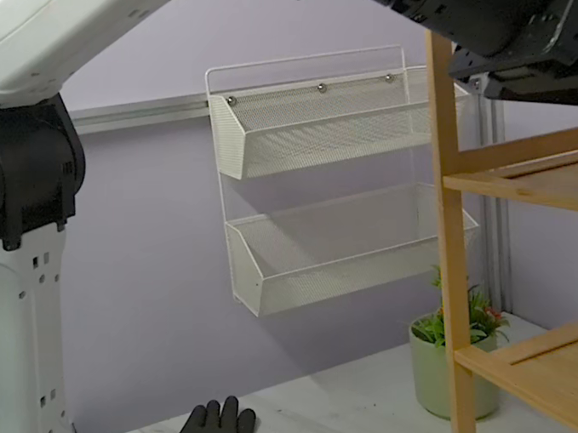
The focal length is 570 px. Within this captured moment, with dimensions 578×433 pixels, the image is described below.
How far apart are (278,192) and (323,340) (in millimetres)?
237

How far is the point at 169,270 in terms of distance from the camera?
2.689 feet

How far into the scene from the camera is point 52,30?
321 millimetres

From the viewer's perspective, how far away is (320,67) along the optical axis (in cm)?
86.1

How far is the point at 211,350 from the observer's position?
86.4 cm

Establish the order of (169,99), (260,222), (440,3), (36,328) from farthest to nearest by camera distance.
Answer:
(260,222) > (169,99) > (36,328) > (440,3)

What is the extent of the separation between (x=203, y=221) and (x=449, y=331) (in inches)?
16.66

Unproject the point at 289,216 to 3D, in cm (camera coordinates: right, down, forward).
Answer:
(-0.4, -0.3, 85.1)

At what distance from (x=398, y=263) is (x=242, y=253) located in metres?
0.210

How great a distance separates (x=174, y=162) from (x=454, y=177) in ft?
1.452

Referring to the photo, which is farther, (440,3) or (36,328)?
(36,328)

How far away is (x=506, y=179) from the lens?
1.485 ft

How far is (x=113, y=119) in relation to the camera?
74.2 cm

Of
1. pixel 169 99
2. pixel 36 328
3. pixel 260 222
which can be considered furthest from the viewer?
pixel 260 222

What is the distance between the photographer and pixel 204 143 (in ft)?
2.652

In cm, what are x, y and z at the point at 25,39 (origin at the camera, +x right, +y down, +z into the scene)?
(-16.0, -10.0, 32.8)

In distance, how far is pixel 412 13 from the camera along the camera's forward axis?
0.276 meters

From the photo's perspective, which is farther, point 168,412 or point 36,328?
point 168,412

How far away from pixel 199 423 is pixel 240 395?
16.5cm

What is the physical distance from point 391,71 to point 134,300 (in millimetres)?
499

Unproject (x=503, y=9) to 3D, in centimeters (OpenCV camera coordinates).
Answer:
(9.6, -8.8, 26.4)

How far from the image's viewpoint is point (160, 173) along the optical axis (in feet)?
2.596
